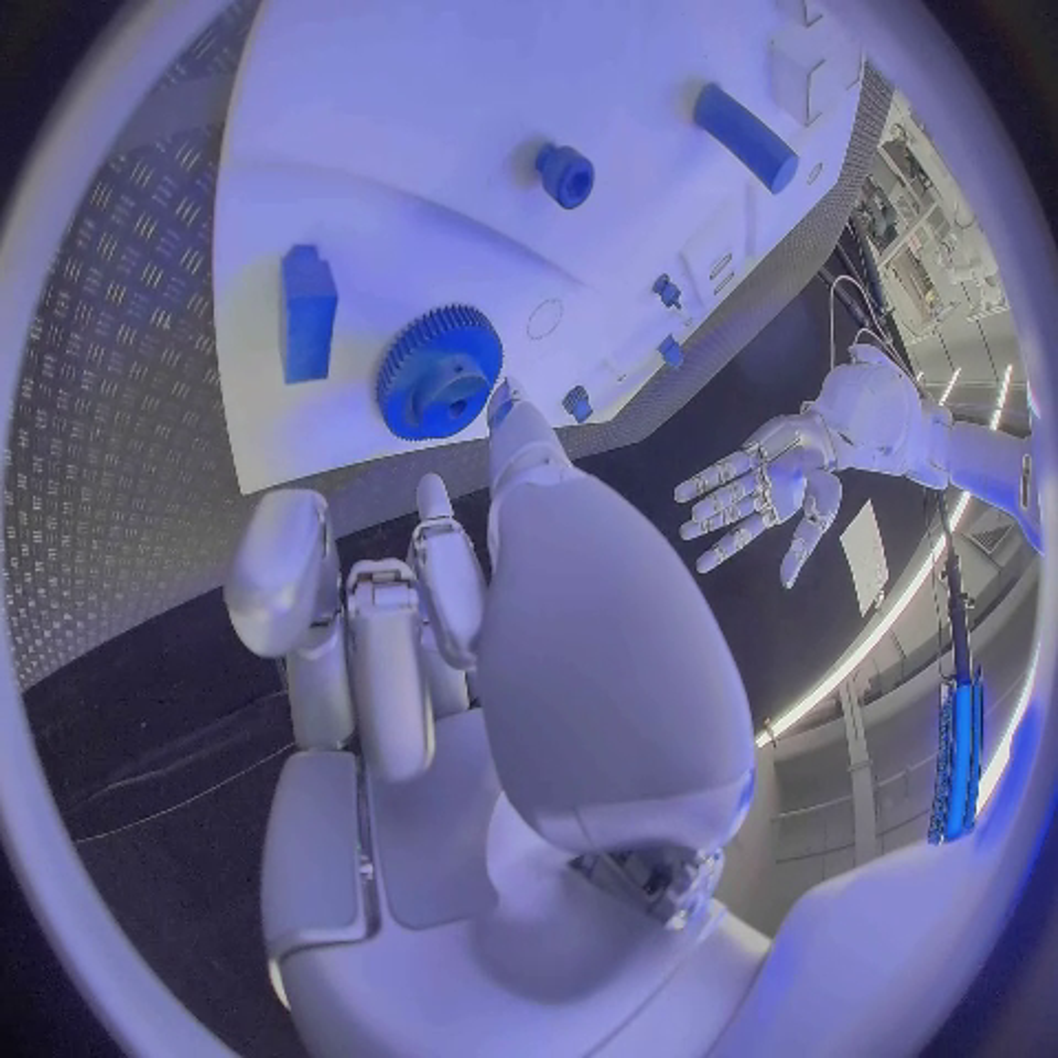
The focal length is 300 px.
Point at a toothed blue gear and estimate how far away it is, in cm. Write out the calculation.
Location: (441, 369)
Opposite edges: (388, 425), (490, 324)
Size in pixels = sqrt((490 - 388)**2 + (425 - 324)**2) = 144 px
Physical size ~ 5.5 cm
Distance from the camera = focal length * physical size / size in pixels = 300 * 5.5 / 144 = 11.5 cm
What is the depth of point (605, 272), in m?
0.122
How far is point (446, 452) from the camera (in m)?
0.210
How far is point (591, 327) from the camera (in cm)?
17.7
